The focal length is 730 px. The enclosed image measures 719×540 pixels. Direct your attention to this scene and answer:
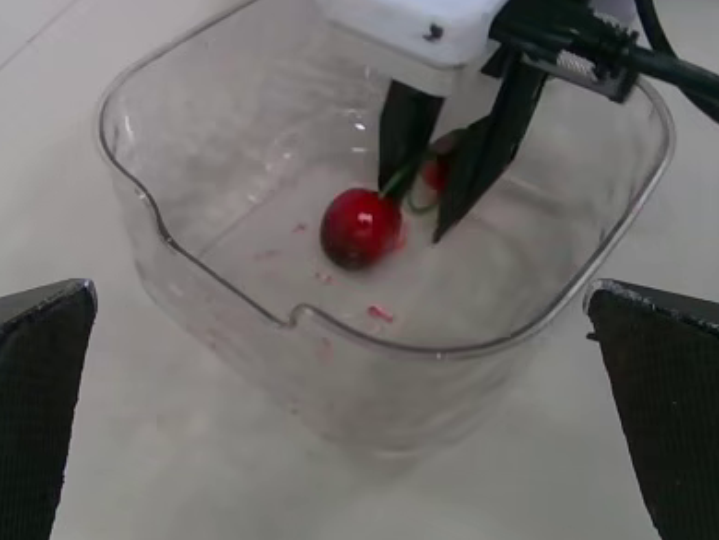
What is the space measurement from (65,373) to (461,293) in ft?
0.659

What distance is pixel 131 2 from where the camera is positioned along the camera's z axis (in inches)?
14.86

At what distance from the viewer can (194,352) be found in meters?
0.251

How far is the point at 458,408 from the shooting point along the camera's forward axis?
9.35 inches

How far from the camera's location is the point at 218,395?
0.242m

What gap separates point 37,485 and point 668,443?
7.0cm

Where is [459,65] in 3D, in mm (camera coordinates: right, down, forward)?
(22, -45, 162)

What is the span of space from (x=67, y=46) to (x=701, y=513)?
0.354m

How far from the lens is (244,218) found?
0.936ft

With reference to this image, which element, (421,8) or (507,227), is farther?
(507,227)

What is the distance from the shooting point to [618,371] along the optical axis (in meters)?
0.097

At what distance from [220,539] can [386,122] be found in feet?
0.508

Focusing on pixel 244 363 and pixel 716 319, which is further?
pixel 244 363

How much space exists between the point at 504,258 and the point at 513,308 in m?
0.022

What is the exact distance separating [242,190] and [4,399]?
23.3 centimetres

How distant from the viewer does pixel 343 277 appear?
0.271m

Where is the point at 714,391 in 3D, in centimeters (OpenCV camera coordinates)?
(3.6, 1.2, 7.8)

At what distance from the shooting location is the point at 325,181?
30.1cm

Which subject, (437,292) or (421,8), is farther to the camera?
(437,292)

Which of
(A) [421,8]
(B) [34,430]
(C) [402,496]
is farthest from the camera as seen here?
(C) [402,496]

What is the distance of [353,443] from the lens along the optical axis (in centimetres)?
23.5

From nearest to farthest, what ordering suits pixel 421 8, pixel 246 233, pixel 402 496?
1. pixel 421 8
2. pixel 402 496
3. pixel 246 233

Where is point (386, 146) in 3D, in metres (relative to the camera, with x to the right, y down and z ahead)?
(0.010, -0.046, 0.275)
